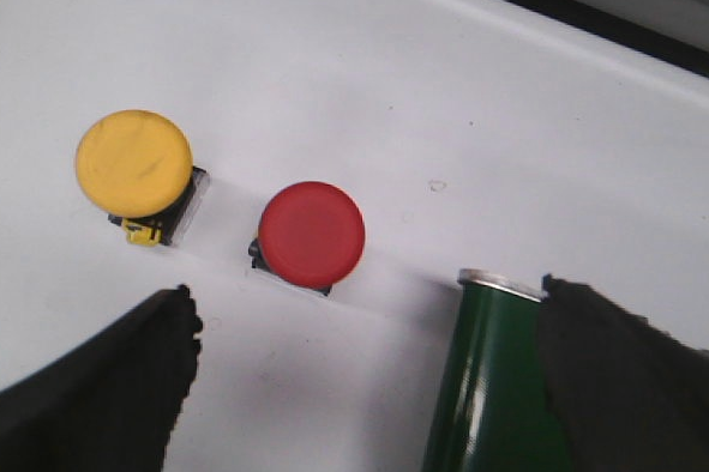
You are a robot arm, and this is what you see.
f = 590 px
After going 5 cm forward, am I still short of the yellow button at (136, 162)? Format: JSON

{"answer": true}

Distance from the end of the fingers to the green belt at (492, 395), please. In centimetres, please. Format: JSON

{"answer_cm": 11.9}

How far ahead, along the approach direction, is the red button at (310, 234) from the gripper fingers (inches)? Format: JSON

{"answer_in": 3.8}

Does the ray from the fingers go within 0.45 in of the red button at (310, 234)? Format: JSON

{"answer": false}

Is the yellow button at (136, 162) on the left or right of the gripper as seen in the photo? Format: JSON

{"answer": "left"}

